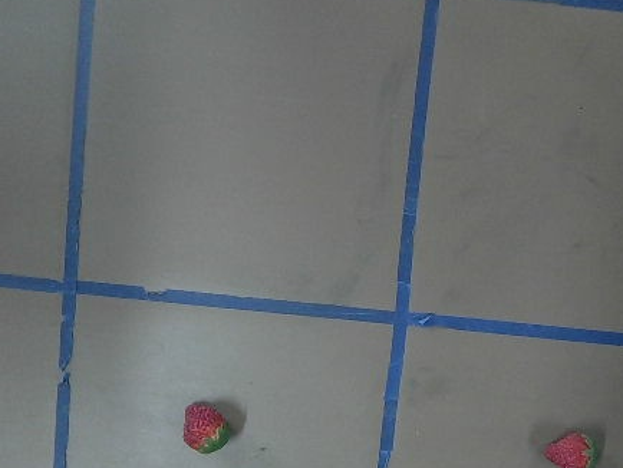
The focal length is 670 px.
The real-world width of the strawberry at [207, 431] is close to 3.1 cm.
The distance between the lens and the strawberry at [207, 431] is 47.3 cm.
